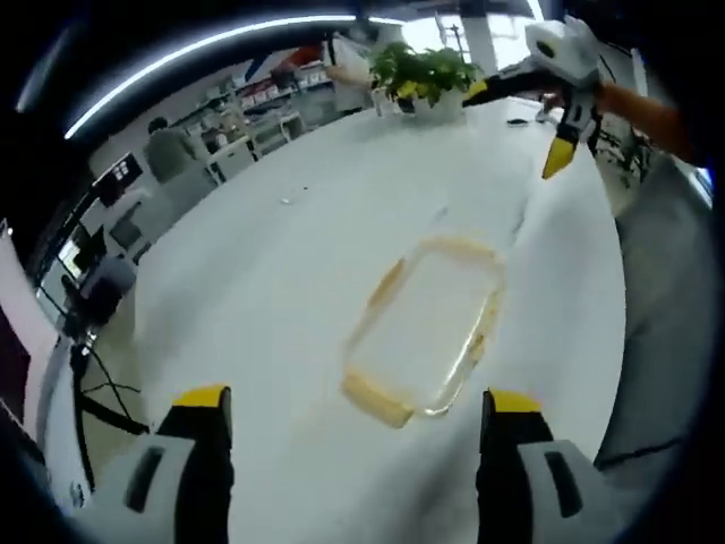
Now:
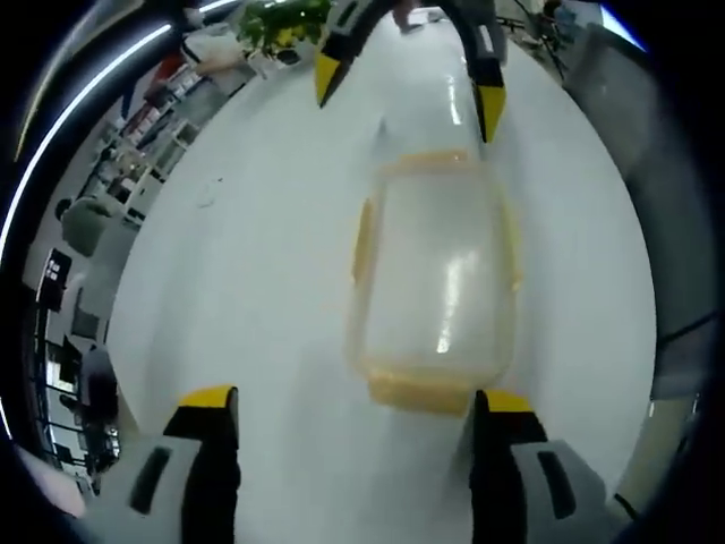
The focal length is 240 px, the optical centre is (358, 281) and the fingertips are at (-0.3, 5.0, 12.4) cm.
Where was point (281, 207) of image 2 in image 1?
[342, 235]
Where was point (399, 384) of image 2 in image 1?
[363, 385]
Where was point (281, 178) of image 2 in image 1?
[353, 212]
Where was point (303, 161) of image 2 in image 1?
[376, 206]
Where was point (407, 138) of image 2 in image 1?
[458, 224]
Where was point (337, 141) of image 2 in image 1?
[409, 202]
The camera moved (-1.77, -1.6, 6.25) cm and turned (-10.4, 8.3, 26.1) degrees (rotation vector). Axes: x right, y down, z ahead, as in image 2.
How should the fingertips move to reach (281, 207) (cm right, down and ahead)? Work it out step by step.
In image 1: (342, 235)
Lens distortion: small
Corrected for the turn = (342, 235) rotated by (10.4, -8.3, -26.1) degrees = (275, 208)
Shift in x = 275 - 281 = -6 px, too small to triangulate
Depth by eye: about 24.8 cm
Right of the camera: about -8.6 cm
Down from the camera: about -8.1 cm
From the fingertips = (right, down, depth) - fingertips = (-8.6, -8.1, 24.8) - (-0.3, 5.0, 12.4) = (-8.3, -13.1, 12.4) cm
Between the fingers? no
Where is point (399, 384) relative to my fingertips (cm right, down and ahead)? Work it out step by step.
In image 1: (363, 385)
Lens distortion: small
Corrected for the turn = (363, 385) rotated by (10.4, -8.3, -26.1) degrees = (363, 333)
Shift in y = 333 - 384 = -51 px
Pixels from centre = 333 - 281 = 52 px
Depth = (focal length * move down - pixels from centre * move ahead) / shift = (240 * (-1.6) - 52 * 6.25) / (-51) = (-384 - 325) / (-51) = -709 / (-51) = 13.9 cm
Right of the camera: about 2.6 cm
Down from the camera: about 6.5 cm
From the fingertips = (right, down, depth) - fingertips = (2.6, 6.5, 13.9) - (-0.3, 5.0, 12.4) = (2.9, 1.5, 1.5) cm
Between the fingers? maybe
